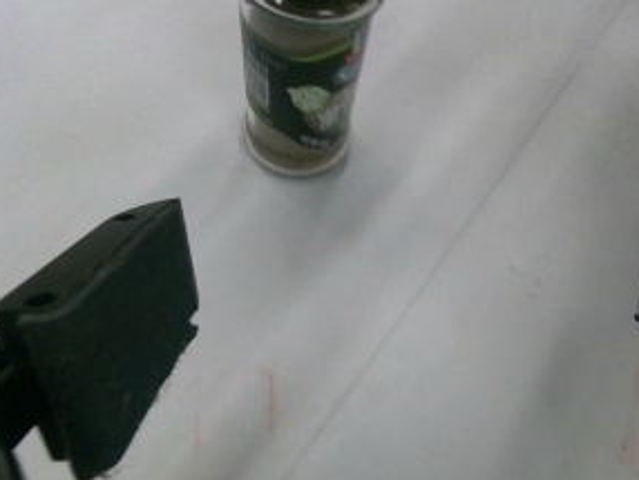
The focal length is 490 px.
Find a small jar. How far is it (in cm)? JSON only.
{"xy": [300, 34], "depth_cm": 12.5}
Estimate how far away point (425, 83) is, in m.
0.221
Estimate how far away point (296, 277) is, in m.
0.173
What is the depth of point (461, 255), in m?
0.190
